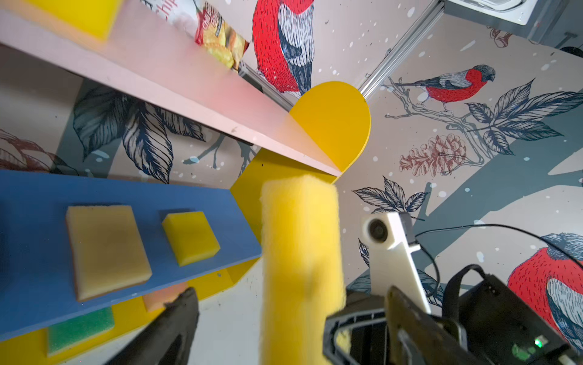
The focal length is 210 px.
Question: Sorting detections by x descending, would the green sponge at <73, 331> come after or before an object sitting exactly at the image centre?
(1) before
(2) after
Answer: (2) after

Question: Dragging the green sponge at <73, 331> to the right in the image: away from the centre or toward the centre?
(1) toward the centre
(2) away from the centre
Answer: (1) toward the centre

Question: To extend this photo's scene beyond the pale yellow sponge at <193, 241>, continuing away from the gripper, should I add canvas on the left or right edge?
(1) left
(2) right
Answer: (1) left

